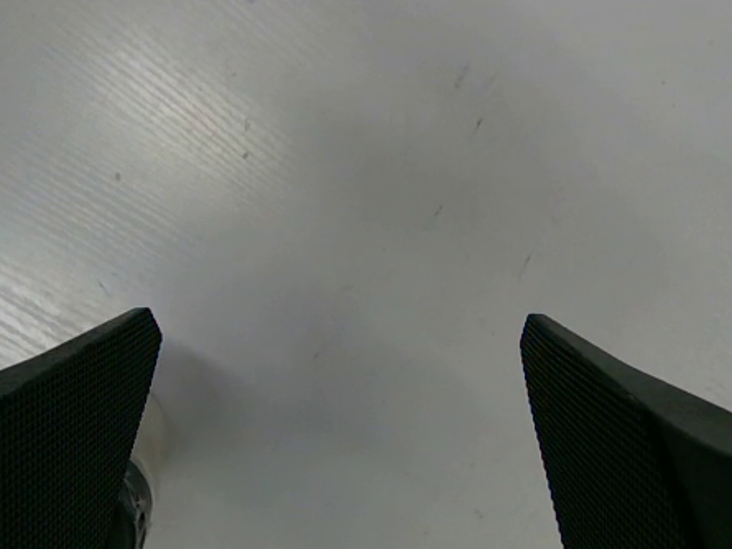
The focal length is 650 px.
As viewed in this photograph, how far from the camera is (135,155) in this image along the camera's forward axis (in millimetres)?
319

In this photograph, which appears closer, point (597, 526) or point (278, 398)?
point (597, 526)

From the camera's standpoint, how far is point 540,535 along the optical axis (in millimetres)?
405

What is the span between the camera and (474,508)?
391mm

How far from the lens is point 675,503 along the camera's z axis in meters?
0.078

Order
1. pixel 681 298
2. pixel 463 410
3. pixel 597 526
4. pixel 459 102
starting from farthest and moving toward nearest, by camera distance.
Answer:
1. pixel 681 298
2. pixel 463 410
3. pixel 459 102
4. pixel 597 526

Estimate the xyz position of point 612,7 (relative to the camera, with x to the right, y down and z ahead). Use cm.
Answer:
(14.5, -15.7, 37.1)

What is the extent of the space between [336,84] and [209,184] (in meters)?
0.085

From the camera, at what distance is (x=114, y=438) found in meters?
0.126

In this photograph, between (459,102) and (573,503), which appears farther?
(459,102)

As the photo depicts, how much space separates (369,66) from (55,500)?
285 mm

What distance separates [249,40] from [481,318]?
0.654ft

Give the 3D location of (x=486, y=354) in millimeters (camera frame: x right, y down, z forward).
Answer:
(70, 46, 379)

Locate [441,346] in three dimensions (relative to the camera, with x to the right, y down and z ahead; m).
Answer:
(0.043, 0.041, 0.372)

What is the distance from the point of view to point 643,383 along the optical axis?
0.103m

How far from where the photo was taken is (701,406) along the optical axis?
0.093 meters

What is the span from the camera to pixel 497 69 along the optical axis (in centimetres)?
35.8

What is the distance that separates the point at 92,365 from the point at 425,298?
0.867ft

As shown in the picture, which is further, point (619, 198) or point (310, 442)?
point (619, 198)

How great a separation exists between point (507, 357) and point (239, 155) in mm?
193

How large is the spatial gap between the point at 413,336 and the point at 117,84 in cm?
20.5

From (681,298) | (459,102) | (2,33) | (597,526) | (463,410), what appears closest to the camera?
(597,526)

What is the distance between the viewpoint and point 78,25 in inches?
12.01
